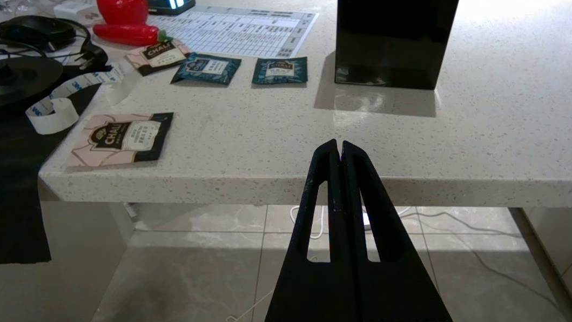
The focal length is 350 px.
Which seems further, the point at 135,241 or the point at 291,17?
the point at 135,241

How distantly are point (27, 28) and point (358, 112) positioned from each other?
0.540 meters

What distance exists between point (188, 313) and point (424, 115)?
3.426 ft

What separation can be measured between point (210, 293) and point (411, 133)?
3.350ft

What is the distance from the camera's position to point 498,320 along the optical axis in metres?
1.061

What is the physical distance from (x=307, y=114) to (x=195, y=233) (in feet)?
3.584

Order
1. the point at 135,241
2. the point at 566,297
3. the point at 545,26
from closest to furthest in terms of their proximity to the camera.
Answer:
the point at 545,26 < the point at 566,297 < the point at 135,241

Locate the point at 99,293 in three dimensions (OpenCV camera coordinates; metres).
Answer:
(-0.630, 0.450, 1.209)

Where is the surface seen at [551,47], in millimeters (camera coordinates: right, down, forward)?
(433, -185, 546)

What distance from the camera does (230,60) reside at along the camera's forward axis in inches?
20.97

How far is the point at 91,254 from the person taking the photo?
3.826 ft

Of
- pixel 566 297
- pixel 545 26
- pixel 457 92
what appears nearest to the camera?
pixel 457 92

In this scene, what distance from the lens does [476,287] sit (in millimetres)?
1146

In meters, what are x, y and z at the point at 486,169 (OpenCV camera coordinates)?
(0.201, 0.009, 0.338)

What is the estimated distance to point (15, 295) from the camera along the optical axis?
35.32 inches

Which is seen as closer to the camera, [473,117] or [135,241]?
[473,117]

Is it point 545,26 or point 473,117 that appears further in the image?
point 545,26

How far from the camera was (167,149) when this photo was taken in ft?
1.252

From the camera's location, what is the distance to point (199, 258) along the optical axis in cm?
130.2

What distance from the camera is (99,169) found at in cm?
36.0

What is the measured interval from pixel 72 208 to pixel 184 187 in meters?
0.909

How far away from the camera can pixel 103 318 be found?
3.820ft

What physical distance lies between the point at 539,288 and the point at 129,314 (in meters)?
1.384
